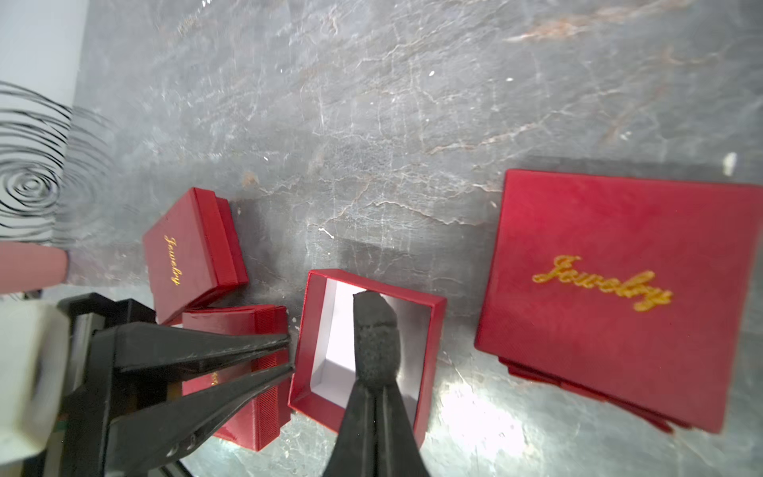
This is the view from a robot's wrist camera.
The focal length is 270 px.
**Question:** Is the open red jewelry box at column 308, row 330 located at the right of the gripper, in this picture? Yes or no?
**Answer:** no

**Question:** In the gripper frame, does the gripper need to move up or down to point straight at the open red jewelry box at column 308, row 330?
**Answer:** down

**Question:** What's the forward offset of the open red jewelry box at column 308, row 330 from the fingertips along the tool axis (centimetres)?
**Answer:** about 6.6 cm

